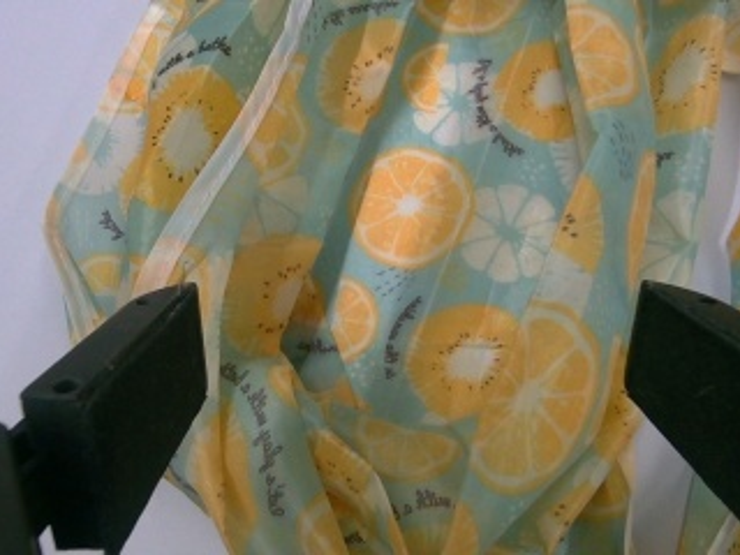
Question: Estimate the distance from the camera to the bag at (426, 267). Answer in meters. Return JSON.
Answer: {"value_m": 0.204}

Question: Estimate the distance from the camera to the spot at pixel (389, 121). Answer in meters. Return JSON.
Answer: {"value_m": 0.218}

Question: Estimate the distance from the camera to the spot at pixel (574, 447). Answer in meters. Return JSON.
Answer: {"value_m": 0.141}

Question: Estimate the distance from the camera to the spot at pixel (105, 505). Answer in meters. Return JSON.
Answer: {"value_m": 0.065}

Question: Estimate the distance from the camera to the spot at pixel (77, 98). Answer in meters. Return JSON.
Answer: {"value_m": 0.246}

